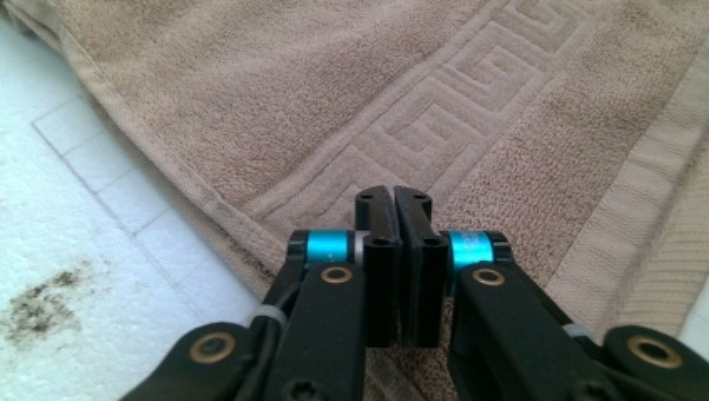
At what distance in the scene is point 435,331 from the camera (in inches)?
3.18

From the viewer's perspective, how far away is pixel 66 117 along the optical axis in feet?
0.463

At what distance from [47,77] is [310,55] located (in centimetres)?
11.1

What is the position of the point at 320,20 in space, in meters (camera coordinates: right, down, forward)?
(-0.017, -0.087, 0.175)

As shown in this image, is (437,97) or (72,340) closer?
(72,340)

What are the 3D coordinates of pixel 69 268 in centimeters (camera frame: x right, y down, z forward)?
(-8.8, 2.1, 11.1)

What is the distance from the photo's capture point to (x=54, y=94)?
0.147 m

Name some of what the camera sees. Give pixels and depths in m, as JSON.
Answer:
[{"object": "dark stain", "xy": [40, 301], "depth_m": 0.106}, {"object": "patterned cloth", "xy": [253, 86], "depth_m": 0.149}]

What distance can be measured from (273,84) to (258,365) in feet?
0.399

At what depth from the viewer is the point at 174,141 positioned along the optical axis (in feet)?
0.437

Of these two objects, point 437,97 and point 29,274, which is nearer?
point 29,274

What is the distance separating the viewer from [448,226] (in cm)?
11.1

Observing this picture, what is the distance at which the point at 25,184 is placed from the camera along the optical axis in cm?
12.5

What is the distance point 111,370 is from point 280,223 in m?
0.060

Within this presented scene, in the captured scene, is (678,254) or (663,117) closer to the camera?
(678,254)

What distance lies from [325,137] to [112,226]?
0.079 meters

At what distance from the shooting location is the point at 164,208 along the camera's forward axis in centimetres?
12.3

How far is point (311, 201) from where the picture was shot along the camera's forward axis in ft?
0.402
